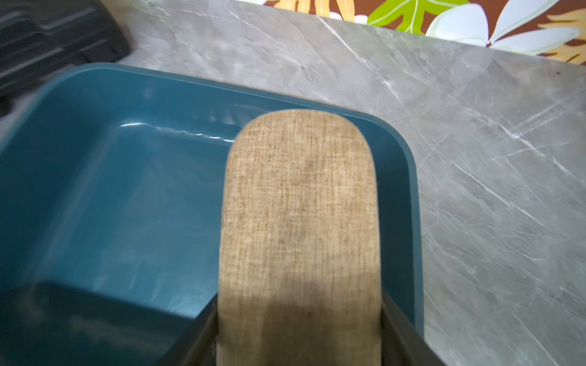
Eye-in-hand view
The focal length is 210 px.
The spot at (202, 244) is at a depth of 21.5 centimeters.
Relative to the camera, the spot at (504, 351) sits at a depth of 20.6 centimeters.
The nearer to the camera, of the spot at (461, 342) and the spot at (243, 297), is the spot at (243, 297).
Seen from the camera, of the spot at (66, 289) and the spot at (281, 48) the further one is the spot at (281, 48).
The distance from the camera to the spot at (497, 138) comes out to 29.2 centimeters.
